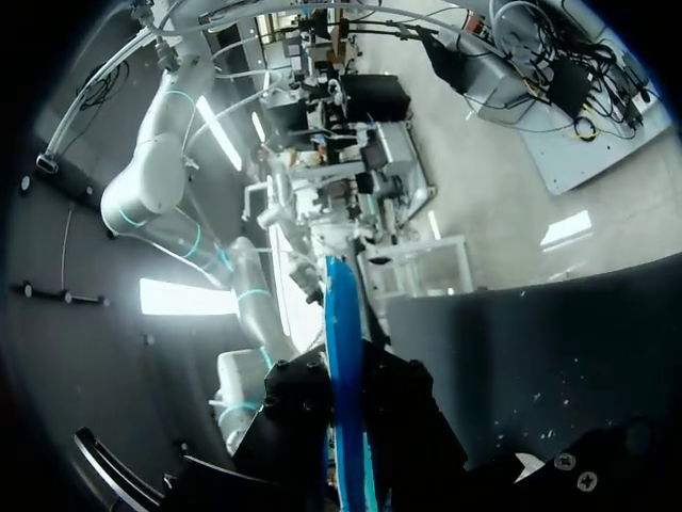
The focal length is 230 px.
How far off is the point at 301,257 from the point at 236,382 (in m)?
1.076

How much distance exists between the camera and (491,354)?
0.548 feet

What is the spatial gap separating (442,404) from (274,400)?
326 millimetres

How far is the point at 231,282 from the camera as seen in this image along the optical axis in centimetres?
54.2

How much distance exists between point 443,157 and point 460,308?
143.6cm

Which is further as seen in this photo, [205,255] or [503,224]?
[503,224]

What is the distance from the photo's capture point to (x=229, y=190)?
4.131m

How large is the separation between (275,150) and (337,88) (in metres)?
0.894

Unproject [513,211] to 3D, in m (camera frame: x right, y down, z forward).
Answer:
(0.773, -0.238, 0.830)

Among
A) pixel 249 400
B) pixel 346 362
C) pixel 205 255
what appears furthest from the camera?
pixel 205 255

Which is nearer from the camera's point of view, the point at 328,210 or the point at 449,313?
the point at 449,313

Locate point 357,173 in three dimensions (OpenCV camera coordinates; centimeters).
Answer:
(8.8, -81.1, 194.4)

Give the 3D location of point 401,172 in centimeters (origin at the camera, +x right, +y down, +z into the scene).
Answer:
(44.1, -74.6, 172.8)

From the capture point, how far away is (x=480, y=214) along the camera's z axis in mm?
1102

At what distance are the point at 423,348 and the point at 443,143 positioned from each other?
4.622ft

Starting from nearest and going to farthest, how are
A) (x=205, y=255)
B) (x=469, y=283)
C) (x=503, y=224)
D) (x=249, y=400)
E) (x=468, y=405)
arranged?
(x=468, y=405) → (x=249, y=400) → (x=205, y=255) → (x=503, y=224) → (x=469, y=283)

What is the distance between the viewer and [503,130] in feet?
2.368

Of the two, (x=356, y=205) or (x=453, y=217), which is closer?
(x=453, y=217)

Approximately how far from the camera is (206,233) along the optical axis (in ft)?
1.540

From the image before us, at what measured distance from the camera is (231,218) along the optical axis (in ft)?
13.838

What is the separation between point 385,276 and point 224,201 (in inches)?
134.02

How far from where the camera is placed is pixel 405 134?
5.274 ft

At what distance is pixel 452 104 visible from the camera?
1015 millimetres
